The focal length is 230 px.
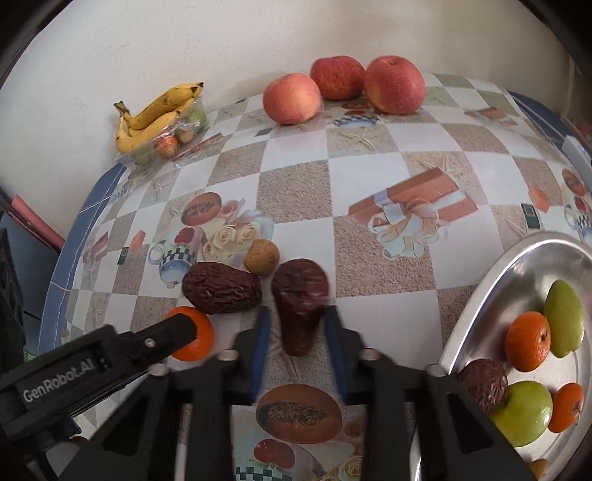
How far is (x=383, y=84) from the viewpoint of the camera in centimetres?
18.0

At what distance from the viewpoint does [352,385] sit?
66 mm

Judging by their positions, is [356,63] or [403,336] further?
[356,63]

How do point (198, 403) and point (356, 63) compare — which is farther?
point (356, 63)

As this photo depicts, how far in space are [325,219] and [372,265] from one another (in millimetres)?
50

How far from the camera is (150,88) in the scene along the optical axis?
0.984 feet

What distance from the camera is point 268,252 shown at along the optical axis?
0.488 feet

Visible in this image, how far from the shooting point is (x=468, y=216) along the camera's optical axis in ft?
0.432

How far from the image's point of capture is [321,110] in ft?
0.844

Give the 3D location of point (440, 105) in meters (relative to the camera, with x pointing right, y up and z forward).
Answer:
(0.194, 0.200, 0.208)

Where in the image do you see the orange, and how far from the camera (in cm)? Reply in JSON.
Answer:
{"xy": [203, 341], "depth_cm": 13.0}

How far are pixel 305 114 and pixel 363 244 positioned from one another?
0.586 feet

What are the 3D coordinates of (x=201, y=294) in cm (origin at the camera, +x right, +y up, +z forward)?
(-6.0, -2.6, 13.6)

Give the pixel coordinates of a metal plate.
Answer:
[500, 281]

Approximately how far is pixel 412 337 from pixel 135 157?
0.457m

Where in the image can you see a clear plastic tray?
(167, 143)

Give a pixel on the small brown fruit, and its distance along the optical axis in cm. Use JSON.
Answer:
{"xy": [262, 257], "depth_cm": 14.7}

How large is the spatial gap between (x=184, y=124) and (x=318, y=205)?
27.7cm

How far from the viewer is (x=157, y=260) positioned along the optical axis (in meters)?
0.205

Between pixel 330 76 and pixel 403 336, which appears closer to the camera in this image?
pixel 403 336

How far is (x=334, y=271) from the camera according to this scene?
0.148 meters
